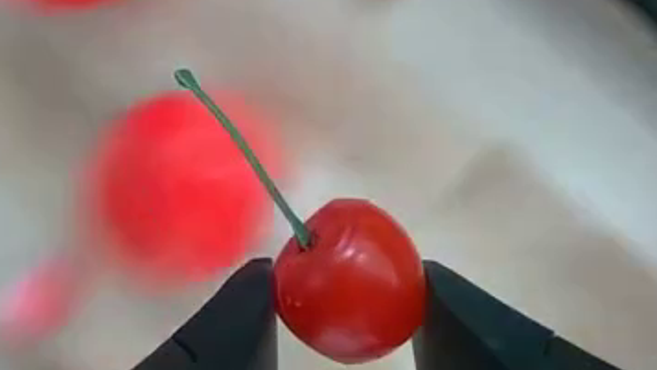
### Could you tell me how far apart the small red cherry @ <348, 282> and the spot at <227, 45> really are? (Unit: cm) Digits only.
11.9

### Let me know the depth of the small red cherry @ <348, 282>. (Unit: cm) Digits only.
9.2

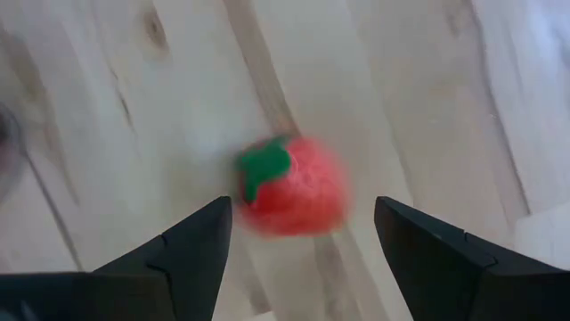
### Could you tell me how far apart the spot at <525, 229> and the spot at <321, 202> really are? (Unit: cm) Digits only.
11.8

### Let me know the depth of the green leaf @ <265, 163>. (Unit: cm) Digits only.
12.1

